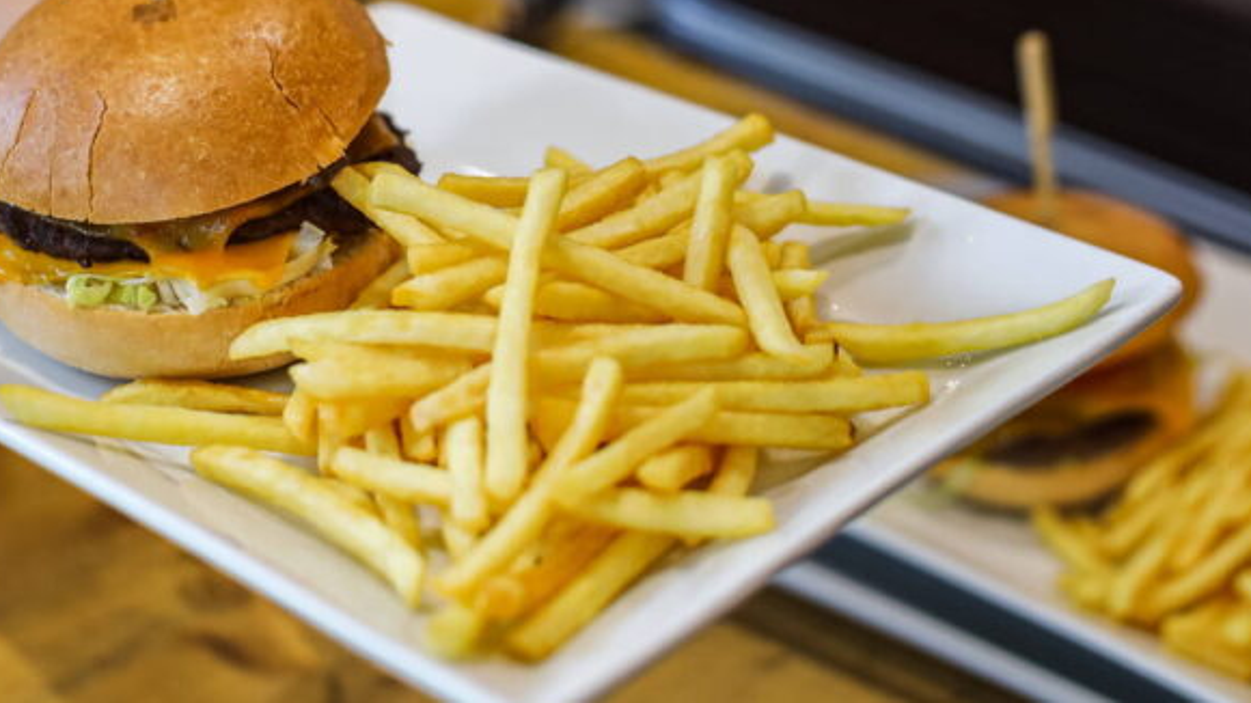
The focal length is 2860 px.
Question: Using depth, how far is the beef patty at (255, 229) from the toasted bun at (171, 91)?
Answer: 0.042 metres.

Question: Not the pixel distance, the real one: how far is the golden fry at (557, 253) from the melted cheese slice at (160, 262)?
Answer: 0.110 metres.

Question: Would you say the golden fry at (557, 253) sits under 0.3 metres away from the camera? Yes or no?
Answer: No.

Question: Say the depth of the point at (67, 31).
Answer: 0.723 metres.

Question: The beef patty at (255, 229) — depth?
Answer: 0.717 metres.

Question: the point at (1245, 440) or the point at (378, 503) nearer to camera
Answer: The point at (378, 503).

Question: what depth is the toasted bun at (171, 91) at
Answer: 0.704 metres.

